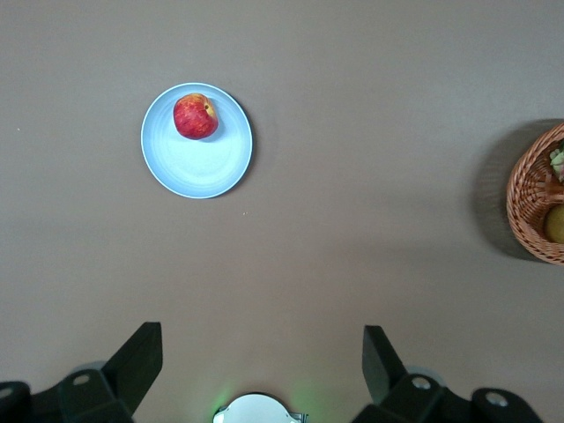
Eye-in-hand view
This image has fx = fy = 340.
To move the apple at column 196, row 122 closer to the middle of the picture, which way would it have to go, right or left? Answer: right
Someone mistakenly called the smaller of these two the bigger one. Which did they call bigger, the apple or the blue plate at column 204, row 167? Answer: the apple
If the apple were laid flat and centered on top of the blue plate at column 204, row 167, would it overhang the edges? Answer: no
